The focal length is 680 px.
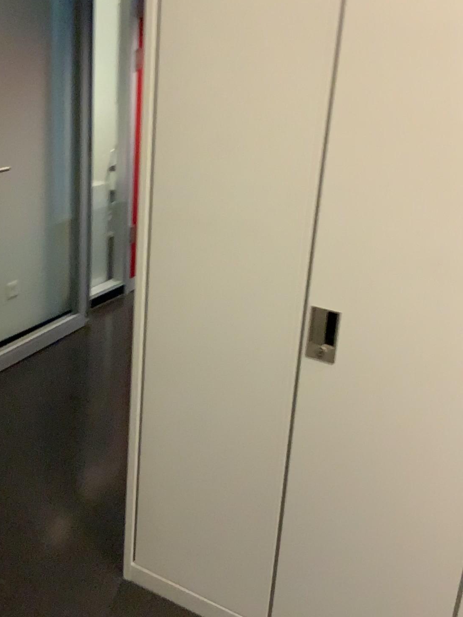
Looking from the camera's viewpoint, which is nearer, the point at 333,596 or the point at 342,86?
the point at 342,86

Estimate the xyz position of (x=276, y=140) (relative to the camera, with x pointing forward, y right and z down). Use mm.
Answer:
(1564, 106, -394)

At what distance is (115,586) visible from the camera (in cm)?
215

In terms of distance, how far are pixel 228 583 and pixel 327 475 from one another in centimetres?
53

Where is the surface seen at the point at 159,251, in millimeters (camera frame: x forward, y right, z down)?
(1797, -193, -154)

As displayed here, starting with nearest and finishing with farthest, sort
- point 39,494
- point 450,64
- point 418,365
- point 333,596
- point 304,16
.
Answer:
point 450,64, point 304,16, point 418,365, point 333,596, point 39,494

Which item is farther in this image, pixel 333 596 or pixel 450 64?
pixel 333 596

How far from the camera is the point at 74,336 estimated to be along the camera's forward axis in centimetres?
381

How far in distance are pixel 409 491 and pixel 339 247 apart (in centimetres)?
61

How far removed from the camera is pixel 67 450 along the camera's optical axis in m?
2.77

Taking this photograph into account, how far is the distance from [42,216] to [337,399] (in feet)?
8.10

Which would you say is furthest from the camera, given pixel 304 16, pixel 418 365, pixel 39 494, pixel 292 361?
pixel 39 494

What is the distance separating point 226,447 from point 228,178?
2.44 feet

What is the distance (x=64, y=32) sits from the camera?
136 inches

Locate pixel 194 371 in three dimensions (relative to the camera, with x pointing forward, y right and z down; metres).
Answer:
(1.87, -0.10, 0.17)

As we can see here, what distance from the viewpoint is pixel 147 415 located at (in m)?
1.97

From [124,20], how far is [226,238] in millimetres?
2924

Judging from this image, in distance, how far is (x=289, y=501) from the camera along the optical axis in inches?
72.6

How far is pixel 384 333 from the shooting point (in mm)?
1575

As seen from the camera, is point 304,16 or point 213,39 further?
point 213,39

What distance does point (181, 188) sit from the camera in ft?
5.64

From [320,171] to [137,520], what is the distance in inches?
49.7

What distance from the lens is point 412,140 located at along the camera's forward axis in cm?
142
